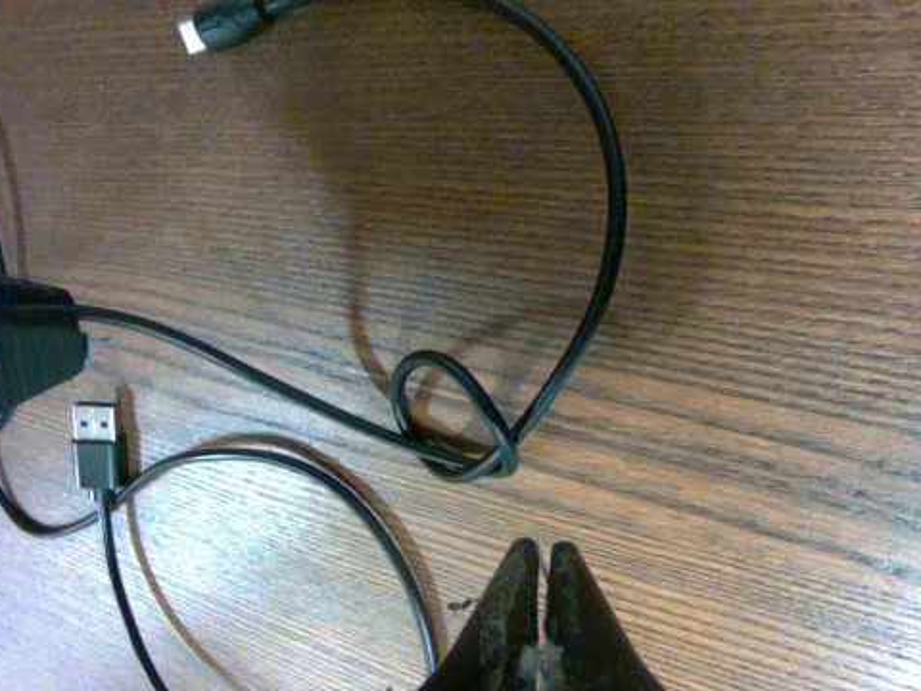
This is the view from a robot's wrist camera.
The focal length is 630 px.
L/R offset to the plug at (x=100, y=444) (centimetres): 15 left
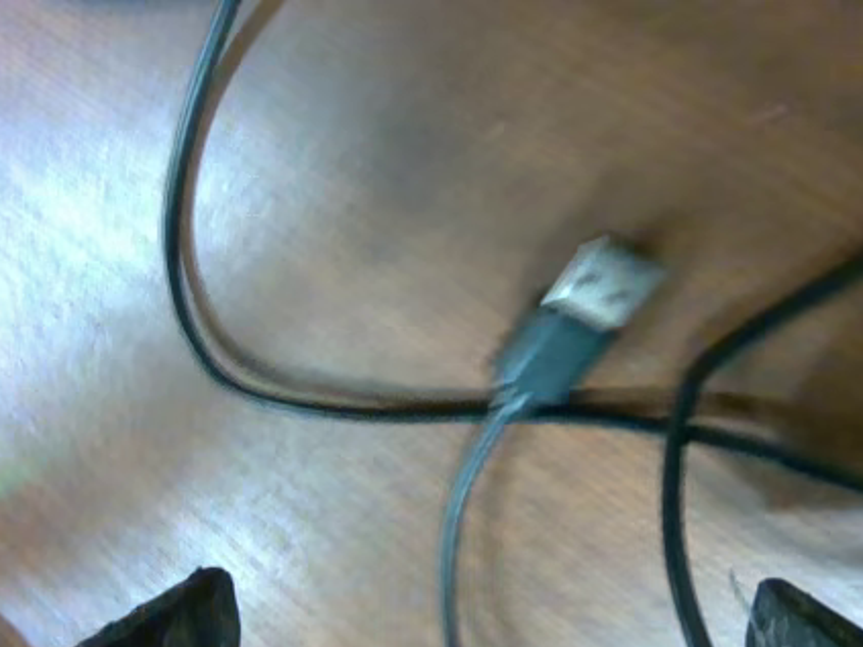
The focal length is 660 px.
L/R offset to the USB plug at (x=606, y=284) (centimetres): 2 right
